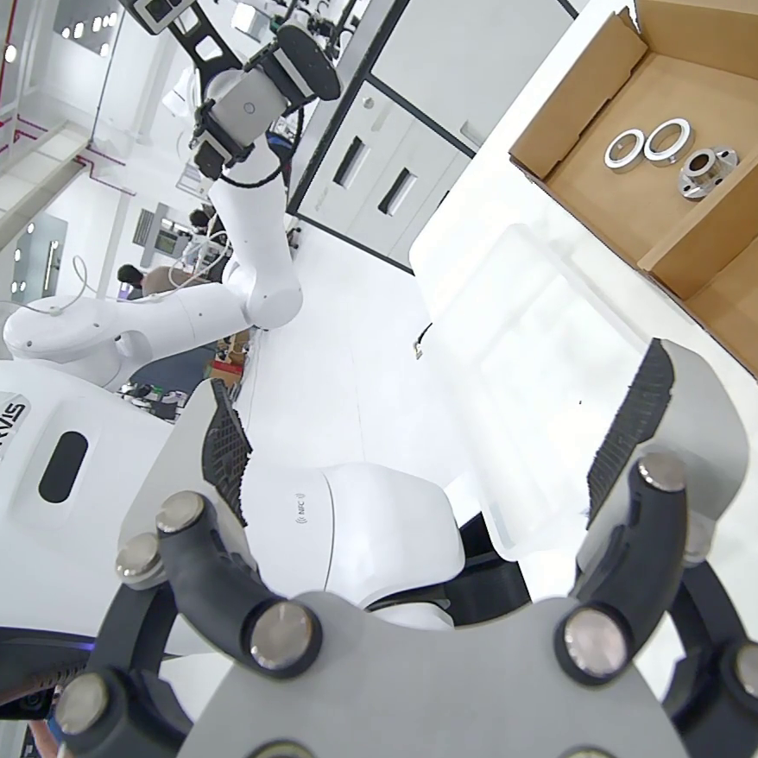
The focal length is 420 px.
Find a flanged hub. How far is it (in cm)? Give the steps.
Location: (706, 171)
Endpoints: (681, 193), (726, 148)
Size in the image = sqrt((726 - 681)^2 + (193 - 148)^2) = 64 px
Physical size ≈ 5.6 cm
Depth = focal length * physical size / size in the image = 420 * 5.6 / 64 = 36.8 cm
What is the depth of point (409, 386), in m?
2.158
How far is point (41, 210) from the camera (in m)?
4.813
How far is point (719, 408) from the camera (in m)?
0.079
